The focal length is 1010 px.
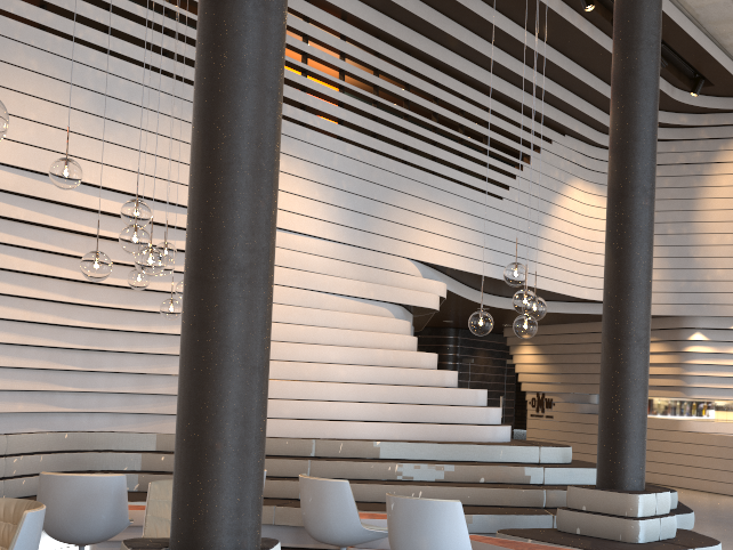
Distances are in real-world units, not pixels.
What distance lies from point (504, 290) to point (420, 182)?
3.45 meters

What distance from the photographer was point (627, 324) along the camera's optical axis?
766cm

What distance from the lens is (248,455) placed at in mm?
4101

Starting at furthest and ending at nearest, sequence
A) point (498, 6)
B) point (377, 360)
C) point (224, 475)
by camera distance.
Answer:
point (498, 6), point (377, 360), point (224, 475)

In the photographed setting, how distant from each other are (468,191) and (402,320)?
7.71 feet

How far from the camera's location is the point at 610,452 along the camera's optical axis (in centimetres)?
759

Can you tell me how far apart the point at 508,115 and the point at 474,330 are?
7.24m

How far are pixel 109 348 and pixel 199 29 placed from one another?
16.1ft

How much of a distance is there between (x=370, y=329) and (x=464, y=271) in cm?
233

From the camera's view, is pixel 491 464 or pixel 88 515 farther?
pixel 491 464

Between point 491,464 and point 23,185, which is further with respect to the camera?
point 491,464

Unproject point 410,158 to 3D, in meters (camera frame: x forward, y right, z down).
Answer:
(11.49, 0.50, -1.31)

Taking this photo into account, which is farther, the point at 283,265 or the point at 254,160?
the point at 283,265

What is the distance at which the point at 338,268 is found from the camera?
10387mm

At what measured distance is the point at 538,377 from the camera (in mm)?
19179

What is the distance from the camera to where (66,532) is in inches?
260

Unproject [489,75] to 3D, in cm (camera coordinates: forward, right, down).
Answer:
(1272, 154, -247)

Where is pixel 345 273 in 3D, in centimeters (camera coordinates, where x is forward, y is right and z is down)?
(1047, -21, -1)

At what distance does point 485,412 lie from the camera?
1008 cm

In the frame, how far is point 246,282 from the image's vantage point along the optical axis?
4147 mm

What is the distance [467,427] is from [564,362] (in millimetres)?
8944

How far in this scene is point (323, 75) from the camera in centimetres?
1032

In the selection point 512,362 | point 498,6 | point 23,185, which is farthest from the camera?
point 512,362
